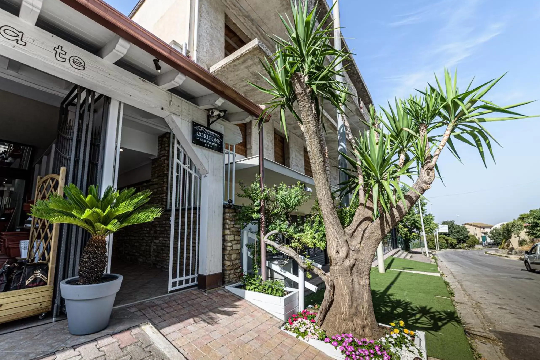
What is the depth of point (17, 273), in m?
2.777
